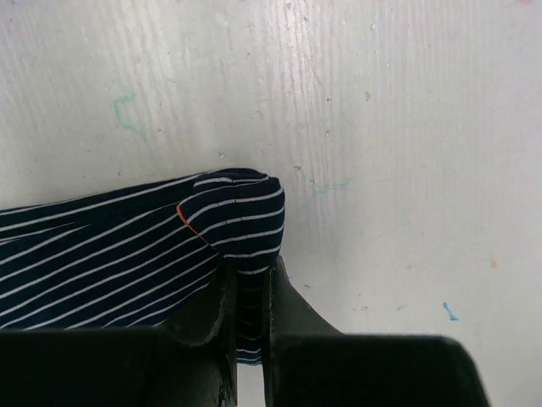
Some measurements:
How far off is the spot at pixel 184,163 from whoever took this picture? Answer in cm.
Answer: 13.9 centimeters.
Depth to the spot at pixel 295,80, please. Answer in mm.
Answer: 138 millimeters.
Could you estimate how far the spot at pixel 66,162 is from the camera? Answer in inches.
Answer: 5.1 inches.
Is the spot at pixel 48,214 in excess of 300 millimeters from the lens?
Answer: Nope.
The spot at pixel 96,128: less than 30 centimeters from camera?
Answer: Yep.
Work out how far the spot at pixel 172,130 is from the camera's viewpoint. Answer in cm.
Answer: 13.4 centimeters.
